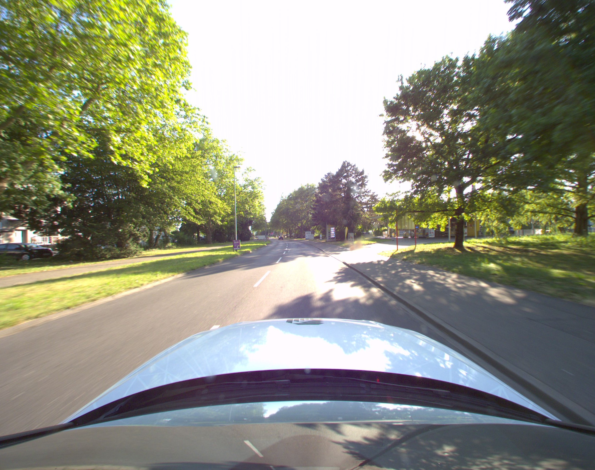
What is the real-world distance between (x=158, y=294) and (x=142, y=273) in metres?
3.13

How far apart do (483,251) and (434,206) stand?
4.28 m

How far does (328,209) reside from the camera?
1446 inches

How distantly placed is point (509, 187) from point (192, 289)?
1632 cm

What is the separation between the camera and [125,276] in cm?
803

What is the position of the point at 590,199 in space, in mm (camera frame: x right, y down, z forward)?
(20766, -2413, 15993)

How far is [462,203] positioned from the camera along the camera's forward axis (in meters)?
12.9

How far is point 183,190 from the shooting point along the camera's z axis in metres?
22.0

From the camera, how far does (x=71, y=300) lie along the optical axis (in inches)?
212

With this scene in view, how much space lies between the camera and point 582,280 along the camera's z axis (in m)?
5.32

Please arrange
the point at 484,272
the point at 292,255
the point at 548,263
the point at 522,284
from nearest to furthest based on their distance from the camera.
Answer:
the point at 522,284 → the point at 484,272 → the point at 548,263 → the point at 292,255

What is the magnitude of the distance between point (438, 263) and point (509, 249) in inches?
305

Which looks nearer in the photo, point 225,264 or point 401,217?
point 225,264

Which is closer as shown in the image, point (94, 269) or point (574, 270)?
point (574, 270)

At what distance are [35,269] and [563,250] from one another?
27.8m

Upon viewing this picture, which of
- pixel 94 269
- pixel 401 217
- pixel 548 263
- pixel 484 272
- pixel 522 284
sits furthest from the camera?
pixel 401 217

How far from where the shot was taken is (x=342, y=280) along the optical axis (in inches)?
292

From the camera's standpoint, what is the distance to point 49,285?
265 inches

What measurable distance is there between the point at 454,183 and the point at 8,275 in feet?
73.2

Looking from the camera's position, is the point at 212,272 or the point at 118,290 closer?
the point at 118,290

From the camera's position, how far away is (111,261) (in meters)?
15.0

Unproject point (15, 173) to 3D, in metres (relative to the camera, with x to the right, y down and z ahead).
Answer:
(-13.87, -2.89, 10.77)

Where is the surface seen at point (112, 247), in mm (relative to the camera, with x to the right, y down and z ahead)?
(-16411, 1164, 19275)
